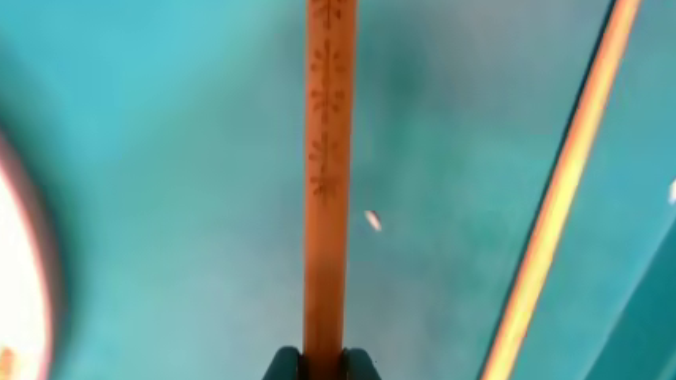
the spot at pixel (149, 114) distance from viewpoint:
6.3 inches
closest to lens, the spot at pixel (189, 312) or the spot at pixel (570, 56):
The spot at pixel (570, 56)
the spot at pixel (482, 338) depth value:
6.7 inches
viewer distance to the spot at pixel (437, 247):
6.4 inches
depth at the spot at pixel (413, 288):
6.6 inches
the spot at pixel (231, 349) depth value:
7.1 inches
